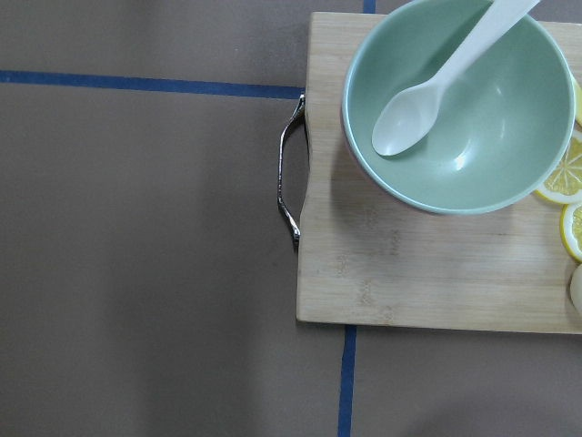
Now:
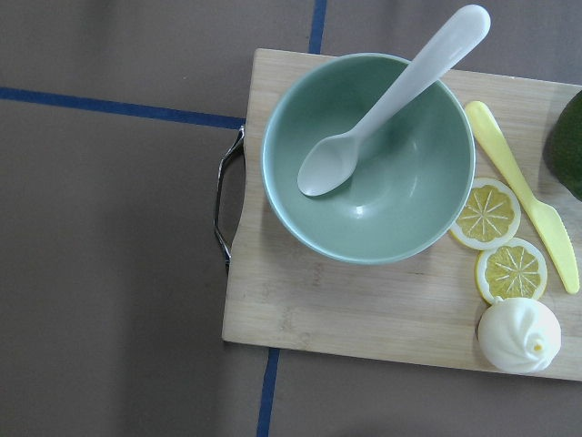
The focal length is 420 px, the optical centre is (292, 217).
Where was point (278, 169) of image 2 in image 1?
[355, 127]
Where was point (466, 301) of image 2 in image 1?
[553, 260]
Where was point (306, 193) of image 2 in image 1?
[382, 153]
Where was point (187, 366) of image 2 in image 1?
[260, 353]
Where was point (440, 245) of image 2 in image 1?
[521, 202]
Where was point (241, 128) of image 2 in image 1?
[301, 96]
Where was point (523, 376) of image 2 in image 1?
out of view
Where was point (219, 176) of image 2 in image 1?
[280, 148]
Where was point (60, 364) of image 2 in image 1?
[123, 361]
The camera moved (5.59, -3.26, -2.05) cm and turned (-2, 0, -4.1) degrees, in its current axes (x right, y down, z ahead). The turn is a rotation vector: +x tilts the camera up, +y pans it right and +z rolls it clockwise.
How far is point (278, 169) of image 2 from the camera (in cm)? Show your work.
Same point in image 1: (355, 127)
Lens distortion: small
Corrected for the turn = (355, 127) rotated by (2, 0, 4.1) degrees = (362, 116)
Shift in x = 362 − 278 = 84 px
Pixels from centre = 362 − 292 = 70 px
Depth = (focal length × move right − pixels from centre × move ahead) / shift = (420 × 5.59 − 70 × (-2.05)) / 84 = (2347.8 − (-143.5)) / 84 = 2491.3 / 84 = 29.7 cm
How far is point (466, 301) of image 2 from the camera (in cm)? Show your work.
Same point in image 1: (553, 260)
Lens distortion: small
Corrected for the turn = (553, 260) rotated by (2, 0, 4.1) degrees = (549, 264)
Shift in x = 549 − 466 = 83 px
Pixels from centre = 549 − 292 = 257 px
Depth = (focal length × move right − pixels from centre × move ahead) / shift = (420 × 5.59 − 257 × (-2.05)) / 83 = (2347.8 − (-526.85)) / 83 = 2874.65 / 83 = 34.6 cm
